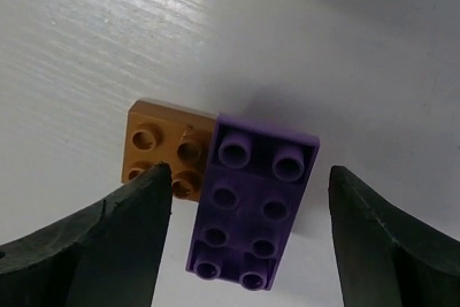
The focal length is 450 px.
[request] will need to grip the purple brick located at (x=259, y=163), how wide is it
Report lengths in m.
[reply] 0.030
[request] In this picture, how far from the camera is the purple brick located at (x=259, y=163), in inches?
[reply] 5.3
